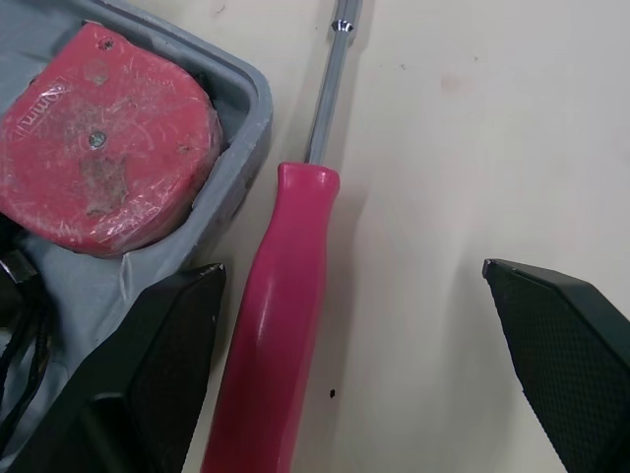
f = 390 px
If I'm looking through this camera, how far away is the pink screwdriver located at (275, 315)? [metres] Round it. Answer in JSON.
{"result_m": 0.09}
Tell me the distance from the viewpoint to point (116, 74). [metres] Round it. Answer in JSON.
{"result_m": 0.11}
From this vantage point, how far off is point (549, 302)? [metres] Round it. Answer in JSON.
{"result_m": 0.07}
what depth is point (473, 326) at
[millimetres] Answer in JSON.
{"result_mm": 112}
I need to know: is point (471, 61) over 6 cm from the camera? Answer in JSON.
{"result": true}
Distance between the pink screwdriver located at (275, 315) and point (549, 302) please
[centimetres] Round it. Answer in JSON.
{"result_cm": 6}
